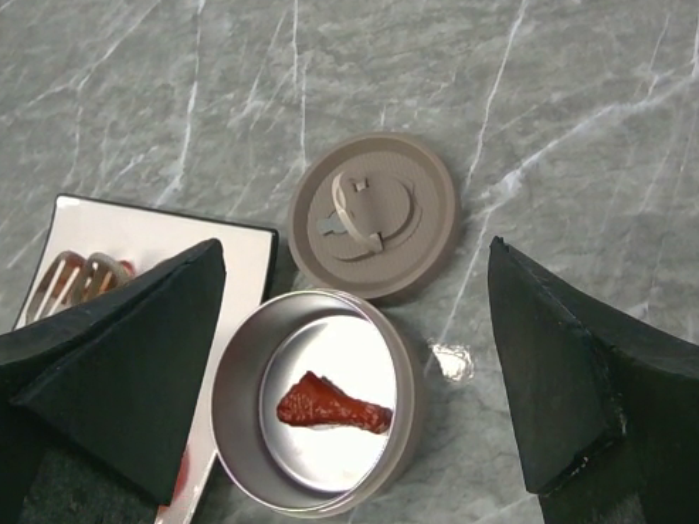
Input: How far should the hand move laterally to line up with the lunch box tin at <227, 402>?
Output: 78mm to the left.
Input: The lunch box tin at <227, 402>: how far in front of the fingers, along the direction the hand points?
Output: Approximately 27mm.
